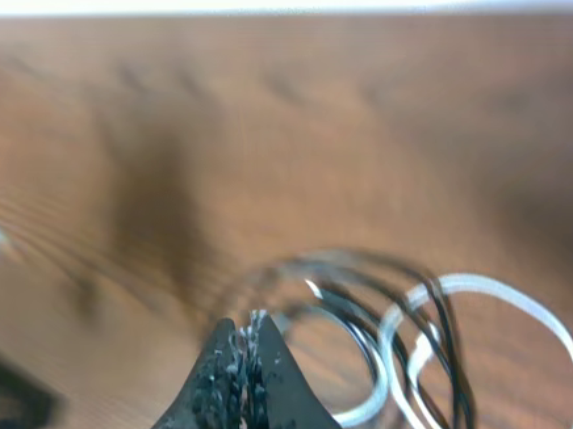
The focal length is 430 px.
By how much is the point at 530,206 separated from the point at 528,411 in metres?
0.135

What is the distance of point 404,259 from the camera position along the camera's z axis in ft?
1.080

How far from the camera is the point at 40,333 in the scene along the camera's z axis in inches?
14.89

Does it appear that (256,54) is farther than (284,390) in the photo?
Yes

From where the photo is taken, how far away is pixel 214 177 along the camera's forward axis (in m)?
0.395

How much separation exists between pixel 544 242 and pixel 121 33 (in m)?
0.490

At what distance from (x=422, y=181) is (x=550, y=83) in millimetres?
123

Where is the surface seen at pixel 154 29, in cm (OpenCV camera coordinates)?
(-15.8, -22.2, 49.0)

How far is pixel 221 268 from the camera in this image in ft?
1.182

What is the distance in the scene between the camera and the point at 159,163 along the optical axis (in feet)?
1.367

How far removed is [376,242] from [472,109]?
13.4 centimetres

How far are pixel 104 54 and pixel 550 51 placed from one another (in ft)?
1.500

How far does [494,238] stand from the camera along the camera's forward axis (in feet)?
1.051

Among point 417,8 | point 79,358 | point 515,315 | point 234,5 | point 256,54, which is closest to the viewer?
point 515,315

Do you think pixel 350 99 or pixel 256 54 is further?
pixel 256 54

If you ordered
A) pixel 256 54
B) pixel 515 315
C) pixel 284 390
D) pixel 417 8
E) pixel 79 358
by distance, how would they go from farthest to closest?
pixel 256 54 > pixel 417 8 > pixel 79 358 > pixel 515 315 > pixel 284 390

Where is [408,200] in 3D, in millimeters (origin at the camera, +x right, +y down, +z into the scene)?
(93, -11, 345)

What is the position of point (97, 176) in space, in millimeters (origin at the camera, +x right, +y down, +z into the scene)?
(-200, -40, 430)

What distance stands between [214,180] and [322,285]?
0.141 m

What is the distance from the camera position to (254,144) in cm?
39.7

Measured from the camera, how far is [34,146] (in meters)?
0.471

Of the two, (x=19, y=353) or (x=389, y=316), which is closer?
(x=389, y=316)

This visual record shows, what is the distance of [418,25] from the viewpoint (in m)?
0.400
